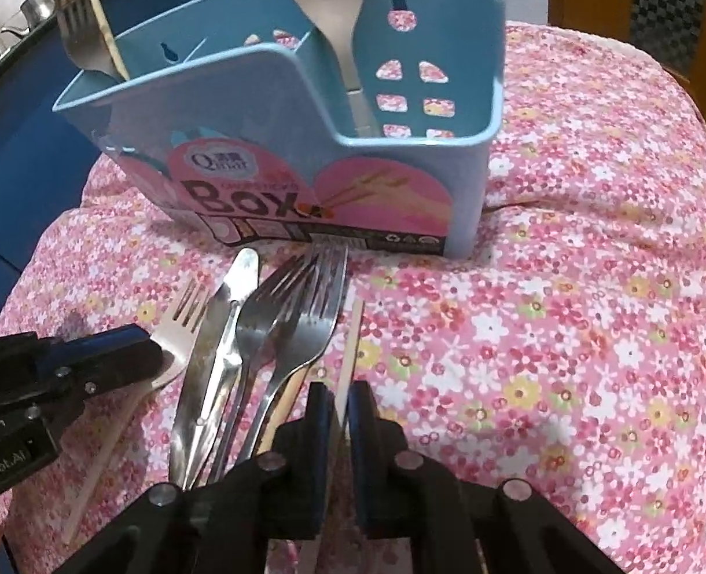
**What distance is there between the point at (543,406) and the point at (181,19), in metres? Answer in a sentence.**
Taking depth into account, the point at (543,406) and the point at (181,19) are 0.224 m apart.

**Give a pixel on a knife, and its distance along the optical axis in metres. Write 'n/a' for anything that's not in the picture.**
(213,340), 0.145 m

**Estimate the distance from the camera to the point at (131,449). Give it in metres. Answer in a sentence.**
Seen from the camera, the point at (131,449) lies at a depth of 0.130 m.

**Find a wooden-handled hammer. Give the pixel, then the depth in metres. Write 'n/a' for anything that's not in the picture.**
n/a

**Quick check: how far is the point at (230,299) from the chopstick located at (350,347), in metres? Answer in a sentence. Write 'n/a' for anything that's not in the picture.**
Measured point to point, the point at (230,299) and the chopstick located at (350,347) are 0.061 m apart.

